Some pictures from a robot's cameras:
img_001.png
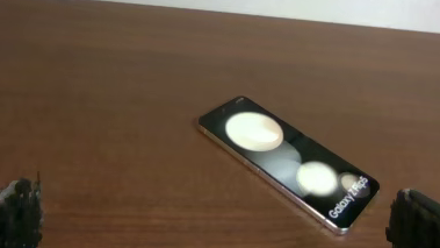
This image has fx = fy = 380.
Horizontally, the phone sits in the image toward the right.
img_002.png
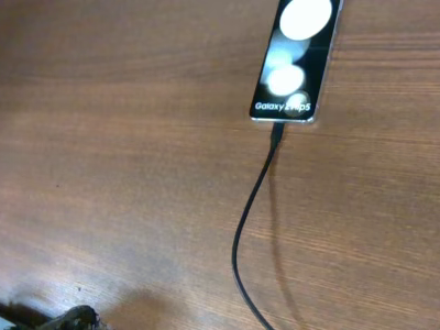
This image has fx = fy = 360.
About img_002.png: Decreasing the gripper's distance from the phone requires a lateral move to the right.
